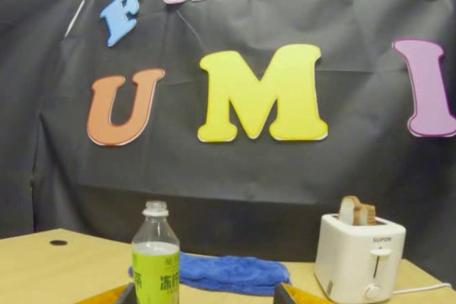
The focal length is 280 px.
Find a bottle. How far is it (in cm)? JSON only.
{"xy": [157, 278], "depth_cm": 30.2}
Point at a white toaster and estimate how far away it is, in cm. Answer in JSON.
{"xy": [359, 250], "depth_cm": 38.6}
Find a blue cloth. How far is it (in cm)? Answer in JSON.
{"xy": [231, 274], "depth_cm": 50.7}
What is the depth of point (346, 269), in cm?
39.5
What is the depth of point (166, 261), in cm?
30.4
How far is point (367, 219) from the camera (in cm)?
45.2
